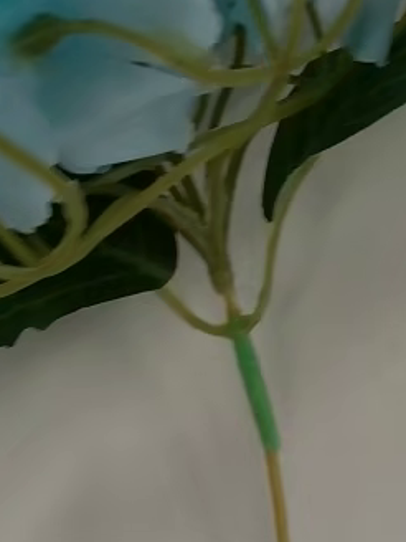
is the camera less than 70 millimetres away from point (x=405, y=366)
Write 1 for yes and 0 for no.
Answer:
0
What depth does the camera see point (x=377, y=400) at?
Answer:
163 millimetres
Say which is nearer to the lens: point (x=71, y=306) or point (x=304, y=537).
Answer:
point (x=71, y=306)
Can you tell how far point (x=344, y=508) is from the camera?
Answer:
165 millimetres
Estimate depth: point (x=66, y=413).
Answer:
145 millimetres
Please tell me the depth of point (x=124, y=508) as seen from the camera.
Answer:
151 millimetres
